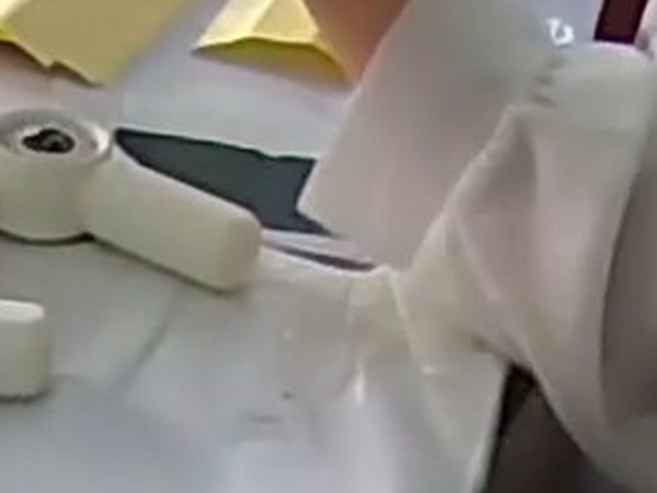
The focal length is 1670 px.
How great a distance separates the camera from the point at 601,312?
56.0 centimetres

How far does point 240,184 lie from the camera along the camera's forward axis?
2.311 feet

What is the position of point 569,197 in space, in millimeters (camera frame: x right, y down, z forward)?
(78, -16, 544)

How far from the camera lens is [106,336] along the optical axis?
0.573 metres

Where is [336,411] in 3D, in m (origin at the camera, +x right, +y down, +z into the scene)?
(0.002, 0.054, 0.554)

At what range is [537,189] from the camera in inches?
21.47

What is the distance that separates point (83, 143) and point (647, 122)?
0.216 metres

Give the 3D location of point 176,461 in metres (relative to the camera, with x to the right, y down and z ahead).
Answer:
(-0.047, 0.066, 0.526)

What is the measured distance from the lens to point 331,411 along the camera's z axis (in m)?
0.554

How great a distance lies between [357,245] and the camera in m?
0.628

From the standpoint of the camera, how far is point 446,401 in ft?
1.856

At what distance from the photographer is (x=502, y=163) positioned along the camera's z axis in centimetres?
54.3

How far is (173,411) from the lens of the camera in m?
0.547

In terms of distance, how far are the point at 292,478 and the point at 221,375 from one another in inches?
2.18
